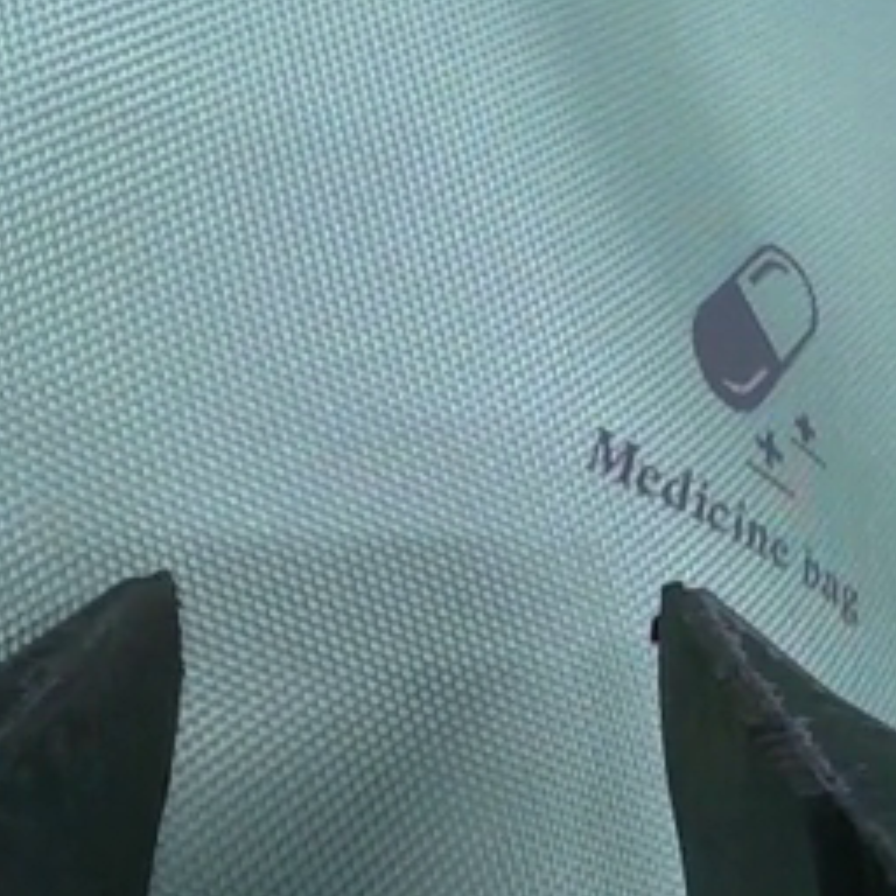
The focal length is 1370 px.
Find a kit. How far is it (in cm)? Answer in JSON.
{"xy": [397, 176], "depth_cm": 17.9}
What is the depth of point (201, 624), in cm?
15.1
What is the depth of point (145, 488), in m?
0.151
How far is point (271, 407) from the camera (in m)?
0.161
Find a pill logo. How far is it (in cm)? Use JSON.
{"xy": [757, 323], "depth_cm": 21.2}
